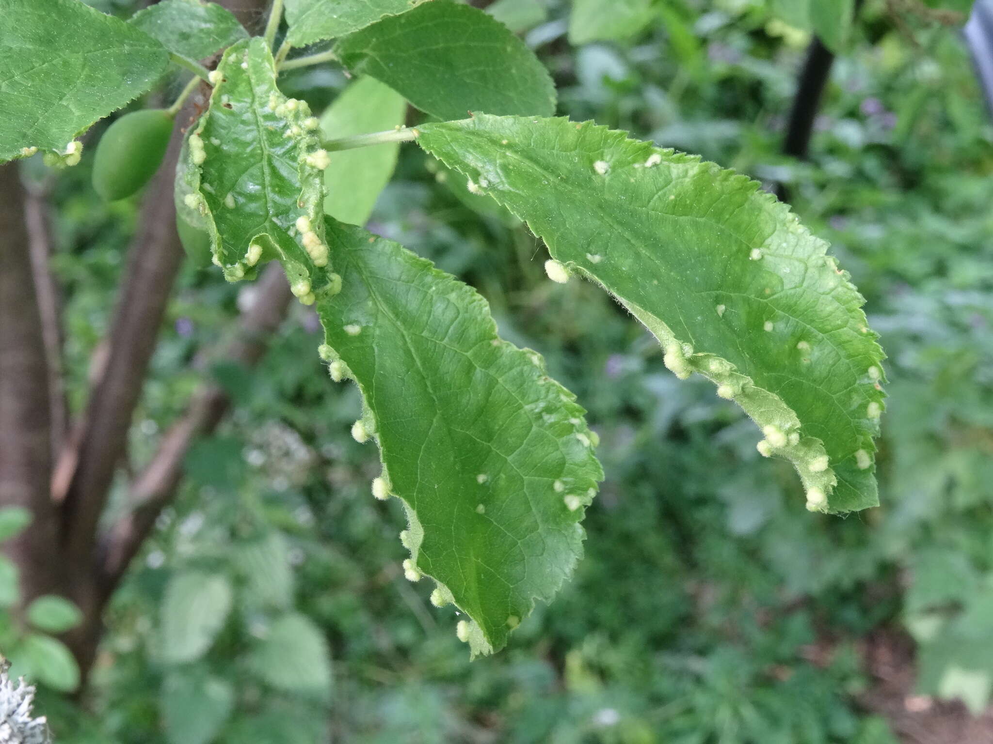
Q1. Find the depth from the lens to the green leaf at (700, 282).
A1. The green leaf at (700, 282) sits 16.9 centimeters from the camera.

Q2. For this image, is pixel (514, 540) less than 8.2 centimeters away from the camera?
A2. no

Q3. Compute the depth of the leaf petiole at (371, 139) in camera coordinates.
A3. The leaf petiole at (371, 139) sits 17.7 centimeters from the camera.

